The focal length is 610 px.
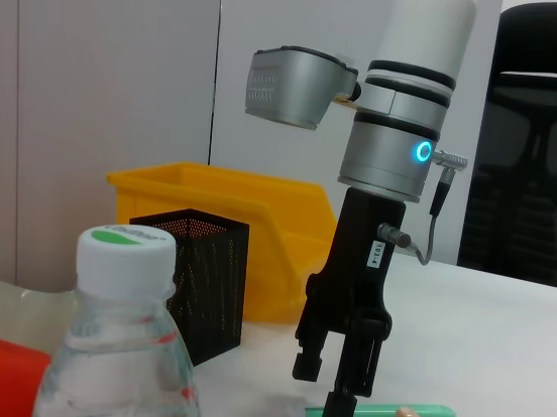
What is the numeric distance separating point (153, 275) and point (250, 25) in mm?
788

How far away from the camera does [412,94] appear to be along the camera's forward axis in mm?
369

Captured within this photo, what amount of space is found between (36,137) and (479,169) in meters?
1.377

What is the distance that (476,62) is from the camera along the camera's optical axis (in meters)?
0.846

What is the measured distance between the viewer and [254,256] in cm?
56.8

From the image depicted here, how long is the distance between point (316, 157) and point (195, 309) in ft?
1.638

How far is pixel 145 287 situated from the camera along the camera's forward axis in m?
0.198

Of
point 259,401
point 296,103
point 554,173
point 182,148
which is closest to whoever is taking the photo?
point 296,103

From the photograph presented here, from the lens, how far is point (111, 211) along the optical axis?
0.757 meters

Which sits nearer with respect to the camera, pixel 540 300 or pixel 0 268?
pixel 0 268

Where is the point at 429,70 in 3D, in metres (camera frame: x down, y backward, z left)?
(-0.083, -0.367, -0.090)

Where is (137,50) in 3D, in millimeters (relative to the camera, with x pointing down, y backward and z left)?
(-193, -757, 172)

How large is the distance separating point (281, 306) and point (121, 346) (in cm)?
37.5

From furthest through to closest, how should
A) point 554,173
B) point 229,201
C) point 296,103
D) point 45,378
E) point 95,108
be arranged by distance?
point 554,173
point 95,108
point 229,201
point 296,103
point 45,378

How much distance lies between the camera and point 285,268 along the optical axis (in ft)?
1.829

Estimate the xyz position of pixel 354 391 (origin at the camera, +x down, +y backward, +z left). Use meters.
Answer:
(0.115, -0.386, -0.048)

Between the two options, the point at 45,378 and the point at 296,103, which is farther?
the point at 296,103

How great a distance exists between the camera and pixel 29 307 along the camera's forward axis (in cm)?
47.4

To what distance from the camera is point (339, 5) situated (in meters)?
0.880

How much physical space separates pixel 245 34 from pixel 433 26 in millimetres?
608

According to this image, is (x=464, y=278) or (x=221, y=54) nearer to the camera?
(x=464, y=278)

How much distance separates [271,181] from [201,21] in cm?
33.2

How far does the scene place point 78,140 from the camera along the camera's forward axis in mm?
680
